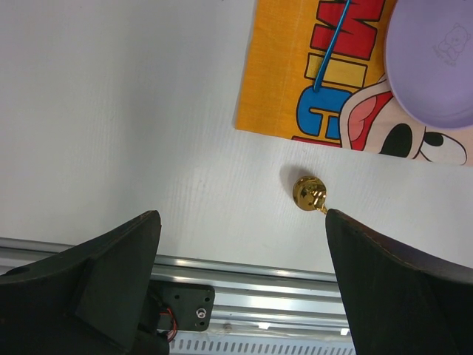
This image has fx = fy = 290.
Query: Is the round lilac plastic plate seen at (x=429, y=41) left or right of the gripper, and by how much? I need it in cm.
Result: right by 21.5 cm
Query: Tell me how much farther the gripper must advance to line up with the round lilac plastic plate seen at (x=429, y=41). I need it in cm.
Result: 25.4 cm
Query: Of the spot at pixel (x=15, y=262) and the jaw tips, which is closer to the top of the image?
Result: the jaw tips
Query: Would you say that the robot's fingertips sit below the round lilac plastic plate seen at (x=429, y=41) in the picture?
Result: yes
